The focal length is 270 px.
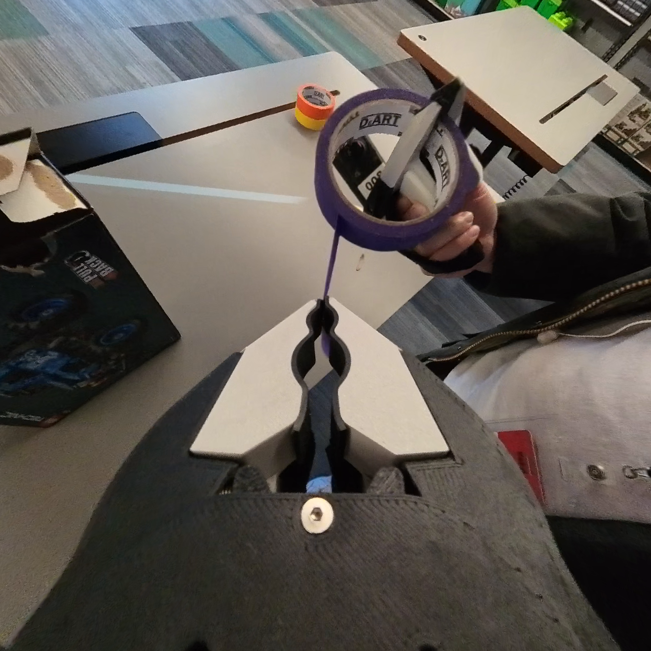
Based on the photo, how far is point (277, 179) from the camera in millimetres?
617

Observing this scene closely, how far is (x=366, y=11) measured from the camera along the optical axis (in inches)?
111.08

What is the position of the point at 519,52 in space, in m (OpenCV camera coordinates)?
(0.840, -1.181, 1.182)

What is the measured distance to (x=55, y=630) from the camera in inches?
1.59

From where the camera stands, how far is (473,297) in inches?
65.06

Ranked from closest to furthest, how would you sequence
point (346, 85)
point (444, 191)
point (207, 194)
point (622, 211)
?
1. point (444, 191)
2. point (622, 211)
3. point (207, 194)
4. point (346, 85)

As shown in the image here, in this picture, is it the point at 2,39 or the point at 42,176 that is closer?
the point at 42,176

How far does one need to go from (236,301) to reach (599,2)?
432.0 centimetres

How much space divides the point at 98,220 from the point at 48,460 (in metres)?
0.33

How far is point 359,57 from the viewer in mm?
2422

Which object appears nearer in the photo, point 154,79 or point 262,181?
point 262,181

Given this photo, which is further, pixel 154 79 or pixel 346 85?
pixel 154 79

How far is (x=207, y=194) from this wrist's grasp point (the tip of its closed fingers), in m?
0.53

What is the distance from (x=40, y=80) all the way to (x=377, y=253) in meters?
2.24

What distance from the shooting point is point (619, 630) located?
0.15 metres

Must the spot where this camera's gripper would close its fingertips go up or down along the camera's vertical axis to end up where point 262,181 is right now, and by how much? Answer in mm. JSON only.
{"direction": "up", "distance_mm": 303}

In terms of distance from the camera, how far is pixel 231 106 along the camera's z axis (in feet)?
2.20

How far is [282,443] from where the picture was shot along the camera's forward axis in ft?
0.23

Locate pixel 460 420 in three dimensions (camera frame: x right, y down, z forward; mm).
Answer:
(36, 25, 72)

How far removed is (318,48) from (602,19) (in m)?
2.70

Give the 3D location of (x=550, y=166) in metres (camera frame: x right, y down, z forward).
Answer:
(0.753, -0.533, 0.915)

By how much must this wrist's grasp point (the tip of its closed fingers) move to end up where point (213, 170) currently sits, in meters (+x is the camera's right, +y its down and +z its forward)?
(-0.238, -0.317, 0.429)

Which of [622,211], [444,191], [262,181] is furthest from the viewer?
[262,181]

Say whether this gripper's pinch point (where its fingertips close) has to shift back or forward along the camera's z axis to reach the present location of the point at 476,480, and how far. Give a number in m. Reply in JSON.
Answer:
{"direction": "back", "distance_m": 0.094}

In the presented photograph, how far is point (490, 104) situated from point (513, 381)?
1.12 metres

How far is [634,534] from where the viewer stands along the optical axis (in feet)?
0.51

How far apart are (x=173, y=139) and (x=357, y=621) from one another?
0.79m
